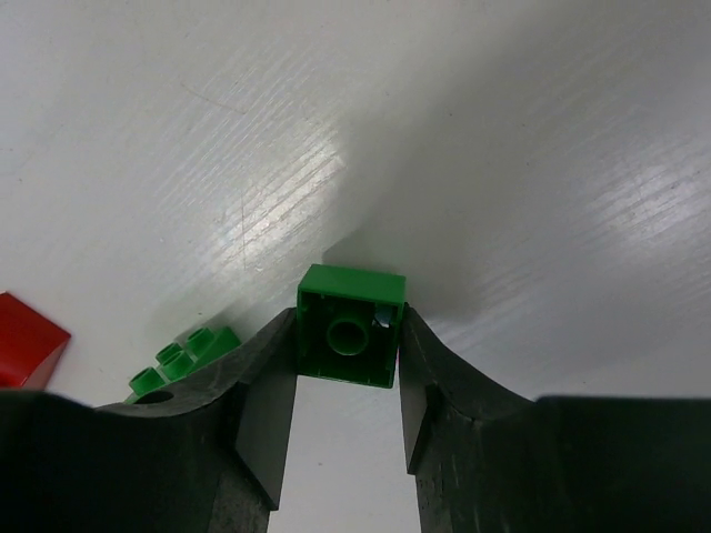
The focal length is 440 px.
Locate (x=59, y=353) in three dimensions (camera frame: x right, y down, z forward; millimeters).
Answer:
(-129, 38, 182)

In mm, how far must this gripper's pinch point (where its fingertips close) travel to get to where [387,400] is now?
41

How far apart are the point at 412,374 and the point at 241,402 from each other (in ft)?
0.135

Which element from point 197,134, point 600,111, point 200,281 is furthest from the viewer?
point 200,281

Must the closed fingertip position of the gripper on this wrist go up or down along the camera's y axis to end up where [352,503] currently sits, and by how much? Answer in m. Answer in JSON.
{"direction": "down", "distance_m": 0.087}

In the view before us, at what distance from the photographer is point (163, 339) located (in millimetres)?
173

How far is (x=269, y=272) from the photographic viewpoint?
15.4 cm

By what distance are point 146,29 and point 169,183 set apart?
0.155 ft

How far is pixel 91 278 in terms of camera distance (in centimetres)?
16.8

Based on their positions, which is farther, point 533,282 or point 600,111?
point 533,282

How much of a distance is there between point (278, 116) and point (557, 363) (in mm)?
124

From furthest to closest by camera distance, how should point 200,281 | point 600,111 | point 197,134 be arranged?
point 200,281
point 197,134
point 600,111

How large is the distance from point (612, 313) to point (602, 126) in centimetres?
6.0

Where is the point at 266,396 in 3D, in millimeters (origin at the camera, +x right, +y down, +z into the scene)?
(-22, 29, 95)

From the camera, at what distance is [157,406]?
0.067 m

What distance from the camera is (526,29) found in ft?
0.379

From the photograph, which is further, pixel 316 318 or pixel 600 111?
pixel 316 318

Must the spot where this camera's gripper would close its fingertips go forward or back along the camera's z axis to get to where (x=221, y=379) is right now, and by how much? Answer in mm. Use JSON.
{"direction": "back", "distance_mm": 64}

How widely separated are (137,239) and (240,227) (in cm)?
4.1

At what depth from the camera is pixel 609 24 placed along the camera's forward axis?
112mm

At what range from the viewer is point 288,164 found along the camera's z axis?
0.457ft

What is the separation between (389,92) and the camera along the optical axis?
0.127m

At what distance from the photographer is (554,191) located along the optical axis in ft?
0.425

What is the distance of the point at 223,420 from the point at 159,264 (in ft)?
0.355

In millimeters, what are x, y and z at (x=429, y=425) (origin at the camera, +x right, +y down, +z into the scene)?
(11, 27, 72)

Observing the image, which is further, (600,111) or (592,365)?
(592,365)

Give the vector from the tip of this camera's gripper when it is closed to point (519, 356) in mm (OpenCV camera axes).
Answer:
(60, 14, 3)
